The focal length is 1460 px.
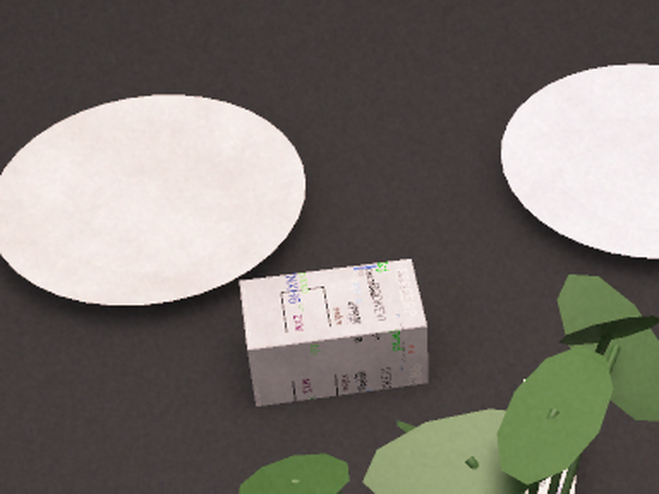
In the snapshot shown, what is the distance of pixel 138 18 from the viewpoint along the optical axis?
4.771 feet

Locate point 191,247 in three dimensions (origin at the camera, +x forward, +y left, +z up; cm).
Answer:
(120.8, 11.3, -0.1)

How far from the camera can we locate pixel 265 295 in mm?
1079

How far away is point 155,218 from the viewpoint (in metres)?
1.24

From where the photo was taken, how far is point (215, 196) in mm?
1252

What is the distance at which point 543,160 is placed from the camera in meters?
1.25

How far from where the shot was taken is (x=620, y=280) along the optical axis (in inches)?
45.55

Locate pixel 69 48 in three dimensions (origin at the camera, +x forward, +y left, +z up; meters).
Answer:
(1.423, 0.247, 0.188)

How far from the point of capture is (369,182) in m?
1.26

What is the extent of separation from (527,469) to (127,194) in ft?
2.61

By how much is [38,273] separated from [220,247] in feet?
0.48

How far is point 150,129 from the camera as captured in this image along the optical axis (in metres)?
1.31

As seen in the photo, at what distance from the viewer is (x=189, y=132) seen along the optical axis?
1306mm

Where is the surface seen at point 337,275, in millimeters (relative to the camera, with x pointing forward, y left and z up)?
(1089, -6, -21)
